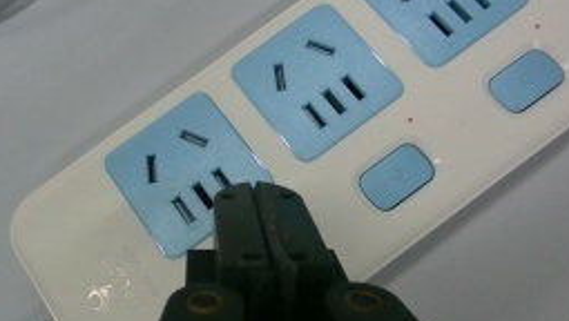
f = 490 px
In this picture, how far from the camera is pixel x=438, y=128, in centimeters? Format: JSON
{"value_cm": 13.1}
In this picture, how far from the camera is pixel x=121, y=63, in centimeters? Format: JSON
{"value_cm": 16.8}
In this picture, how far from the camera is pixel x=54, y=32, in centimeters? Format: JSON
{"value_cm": 17.1}
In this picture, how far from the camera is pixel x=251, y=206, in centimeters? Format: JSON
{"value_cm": 9.3}
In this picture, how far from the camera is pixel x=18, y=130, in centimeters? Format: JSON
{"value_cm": 16.0}
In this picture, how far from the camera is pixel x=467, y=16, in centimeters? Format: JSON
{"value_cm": 14.0}
